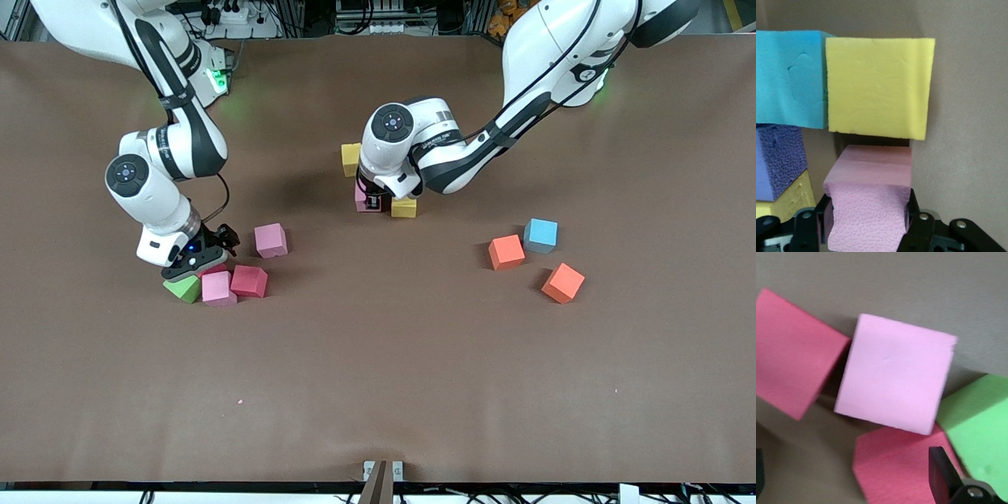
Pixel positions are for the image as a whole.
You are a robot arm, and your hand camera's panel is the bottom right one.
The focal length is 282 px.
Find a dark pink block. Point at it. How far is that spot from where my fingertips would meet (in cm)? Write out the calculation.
Where the fingertips would meet: pixel (846, 451), depth ≈ 16.4 cm
Dark pink block: pixel (903, 474), depth ≈ 16.8 cm
Forward = object depth - fingertip depth = 16.8 - 16.4 = 0.4 cm
Right of the fingertips ≈ 3.4 cm
Down from the fingertips ≈ 1.6 cm
Distance = sqrt(forward^2 + right^2 + down^2) = sqrt(0.4^2 + 3.4^2 + 1.6^2) = 3.8 cm
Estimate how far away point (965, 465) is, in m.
0.17
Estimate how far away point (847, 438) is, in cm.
22.9
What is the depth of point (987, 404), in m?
0.17
